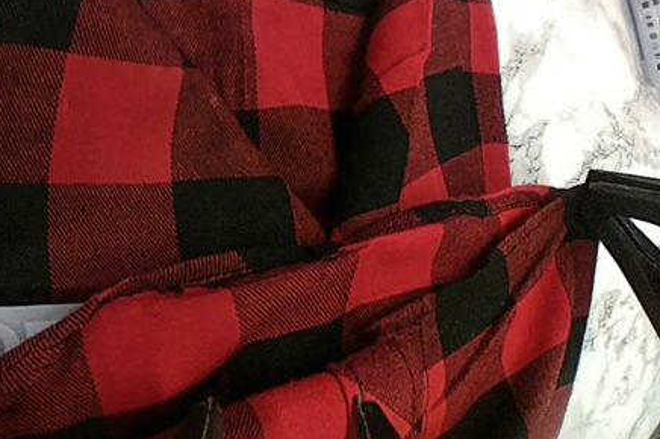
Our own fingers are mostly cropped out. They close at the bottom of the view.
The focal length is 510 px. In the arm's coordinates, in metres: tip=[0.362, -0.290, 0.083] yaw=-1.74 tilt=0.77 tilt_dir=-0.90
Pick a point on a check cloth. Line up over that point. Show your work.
Check cloth: at (288, 302)
Spot straight below the gripper: (209, 378)
Gap right in the image: about 0.023 m
Gap up in the image: about 0.019 m
Image right, in the arm's axes = (cos(yaw), sin(yaw)) = (cos(-1.74), sin(-1.74)) = (-0.168, -0.986)
Image up, in the arm's axes = (-sin(yaw), cos(yaw)) = (0.986, -0.168)
Move = gap right * image right + gap up * image up = 0.023 * (-0.168, -0.986) + 0.019 * (0.986, -0.168) = (0.015, -0.026) m
New position = tip + move = (0.362, -0.290) + (0.015, -0.026) = (0.377, -0.316) m
Length of the move = sqrt(0.015^2 + (-0.026)^2) = 0.030 m
Already lined up (within 0.02 m)? 0.030 >= 0.02, so no
